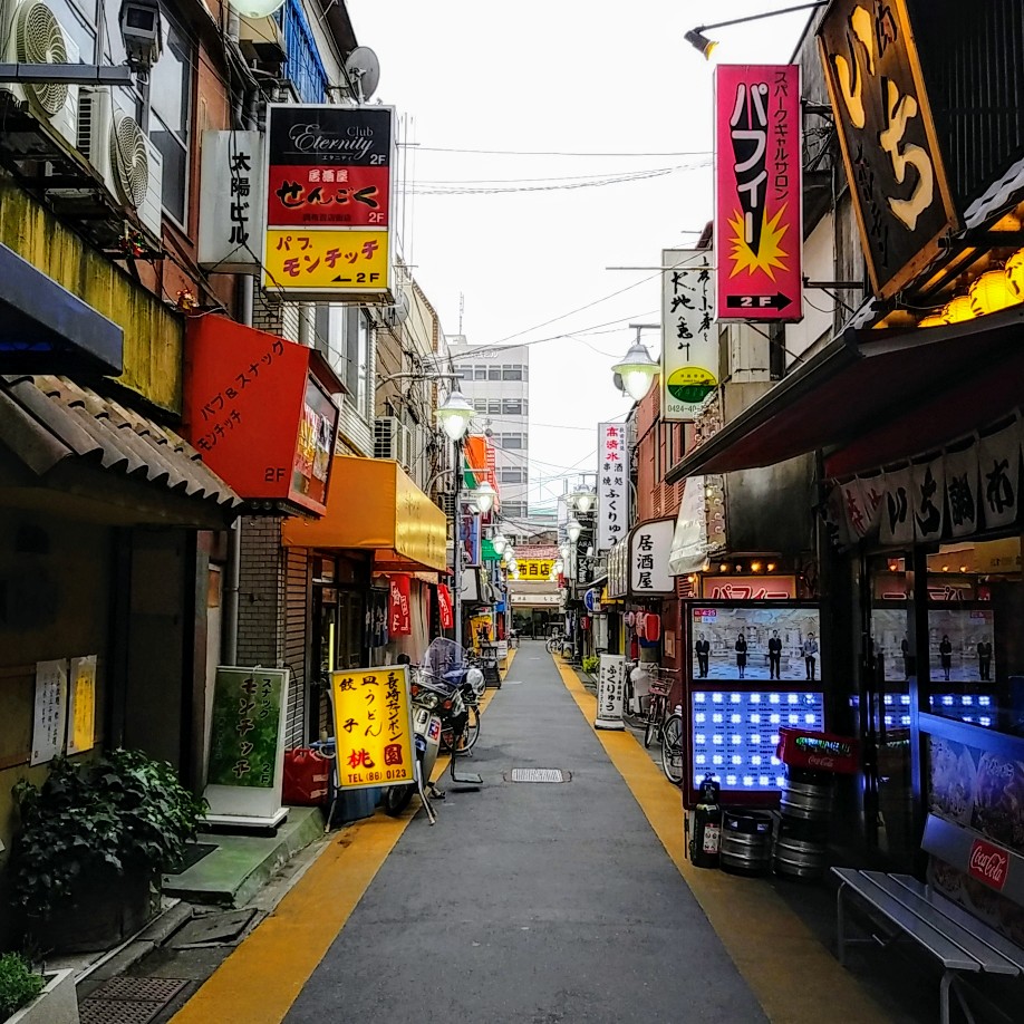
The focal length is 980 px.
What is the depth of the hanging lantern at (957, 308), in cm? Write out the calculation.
Opposite edges: (941, 314), (973, 304)
Actual size ≈ 20.2 cm
Size in pixels = √((973 - 941)² + (314 - 304)²) = 34 px
Distance = focal length · actual size / size in pixels = 980 · 20.2 / 34 = 582.2 cm
